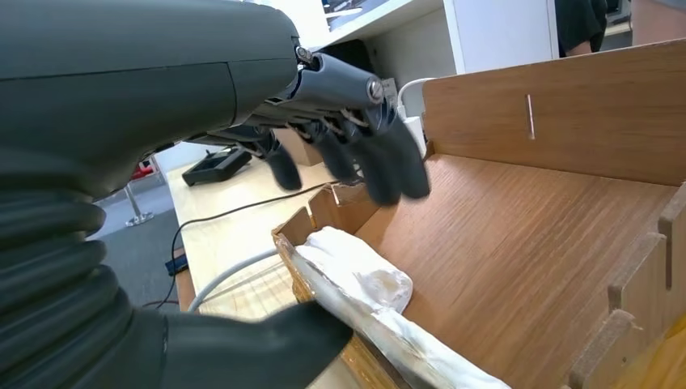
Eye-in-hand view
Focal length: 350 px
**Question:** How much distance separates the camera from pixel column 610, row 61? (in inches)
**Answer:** Depth: 6.4 in.

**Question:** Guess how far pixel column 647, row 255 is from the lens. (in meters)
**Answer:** It's roughly 0.097 m from the lens.

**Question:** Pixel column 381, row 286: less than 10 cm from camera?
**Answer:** no

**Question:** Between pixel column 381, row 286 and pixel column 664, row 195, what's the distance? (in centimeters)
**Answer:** About 14.2 cm.

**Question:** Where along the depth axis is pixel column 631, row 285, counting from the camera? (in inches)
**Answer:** I'd estimate 3.8 in.

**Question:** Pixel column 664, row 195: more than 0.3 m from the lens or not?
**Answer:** no

